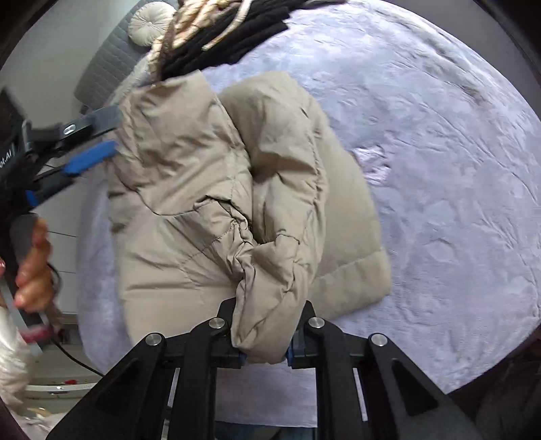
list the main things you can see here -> a garment, a bedspread, black gripper fingers, a hand holding a device, a pile of clothes
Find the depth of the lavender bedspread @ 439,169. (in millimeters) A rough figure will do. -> 134
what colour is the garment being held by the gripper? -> it's a khaki beige colour.
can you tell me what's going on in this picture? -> a black gripper is holding a crumpled piece of clothing over a bed, with someone's hand on another device at the left and more clothes at the far end.
